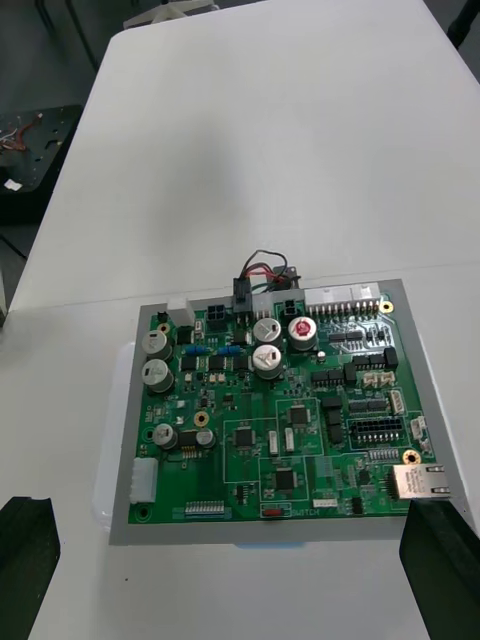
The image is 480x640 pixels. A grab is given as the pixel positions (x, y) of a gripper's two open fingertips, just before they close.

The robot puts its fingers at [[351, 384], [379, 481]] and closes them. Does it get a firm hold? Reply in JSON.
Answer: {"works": false, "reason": "blocked"}

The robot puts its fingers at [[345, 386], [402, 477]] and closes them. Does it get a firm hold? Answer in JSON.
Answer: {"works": false, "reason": "blocked"}

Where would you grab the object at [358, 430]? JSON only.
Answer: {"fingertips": [[317, 440], [436, 419]]}

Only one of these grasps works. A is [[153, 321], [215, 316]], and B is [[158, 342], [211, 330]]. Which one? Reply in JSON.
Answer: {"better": "A", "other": "slips"}

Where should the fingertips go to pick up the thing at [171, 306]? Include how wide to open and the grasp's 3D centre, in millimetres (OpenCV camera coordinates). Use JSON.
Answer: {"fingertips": [[163, 321], [205, 314]], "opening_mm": 31, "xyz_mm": [-36, -2, 282]}

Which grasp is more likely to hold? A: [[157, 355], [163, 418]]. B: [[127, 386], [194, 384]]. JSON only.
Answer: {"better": "B", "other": "blocked"}

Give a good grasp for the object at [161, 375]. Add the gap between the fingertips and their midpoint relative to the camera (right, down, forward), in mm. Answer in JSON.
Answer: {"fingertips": [[130, 381], [193, 378]], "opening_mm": 44, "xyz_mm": [-48, 39, 261]}

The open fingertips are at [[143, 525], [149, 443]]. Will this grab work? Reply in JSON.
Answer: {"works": false, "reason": "blocked"}

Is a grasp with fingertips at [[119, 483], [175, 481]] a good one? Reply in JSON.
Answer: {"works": true}

